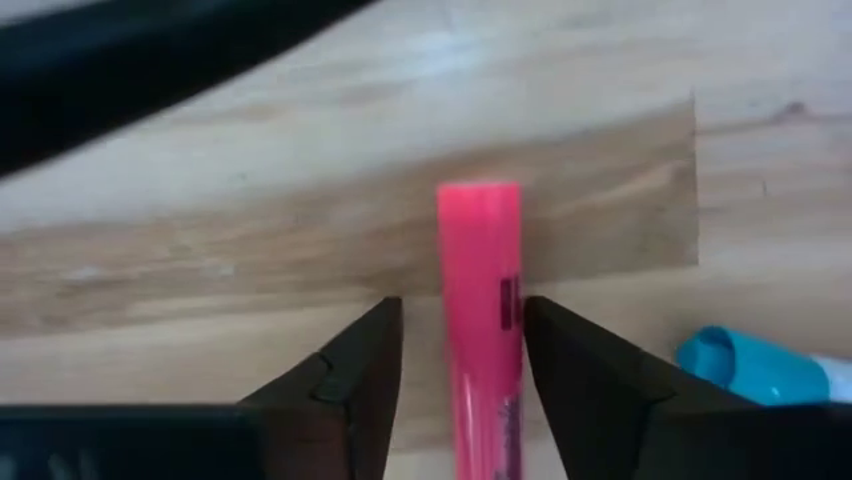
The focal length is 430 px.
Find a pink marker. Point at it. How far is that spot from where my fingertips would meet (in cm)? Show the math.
Where the fingertips would meet: at (468, 319), depth ~ 11.0 cm
Pink marker: at (481, 320), depth ~ 10.3 cm
Ahead = object depth - fingertip depth = 10.3 - 11.0 = -0.7 cm
Right of the fingertips ~ 0.2 cm
Down from the fingertips ~ -0.1 cm
Straight-line distance = sqrt(ahead**2 + right**2 + down**2) = sqrt((-0.7)**2 + 0.2**2 + (-0.1)**2) = 0.7 cm
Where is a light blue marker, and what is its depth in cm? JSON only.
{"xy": [752, 367], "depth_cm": 9.8}
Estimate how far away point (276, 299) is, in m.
0.113
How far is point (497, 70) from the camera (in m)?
0.103
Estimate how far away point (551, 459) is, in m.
0.118
